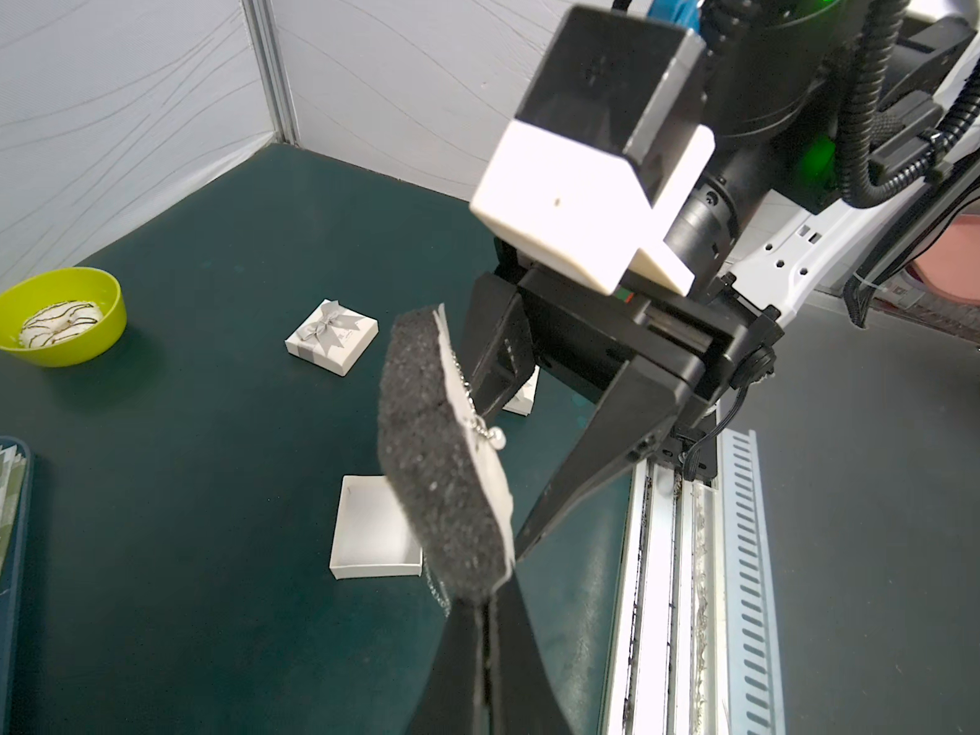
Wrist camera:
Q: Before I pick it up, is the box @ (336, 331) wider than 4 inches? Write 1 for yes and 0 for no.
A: 0
